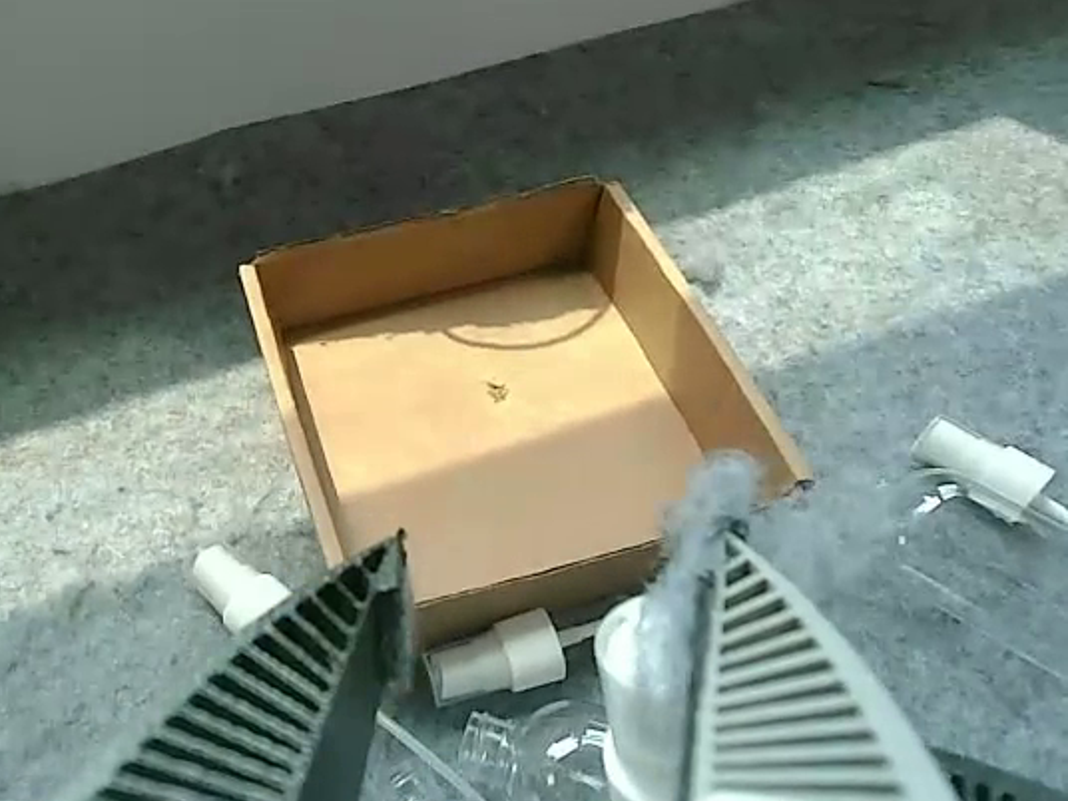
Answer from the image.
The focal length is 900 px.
To pick up the box at x=491, y=413, how wide is it across, in mm? No need to be exact. Format: JSON
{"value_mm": 150}
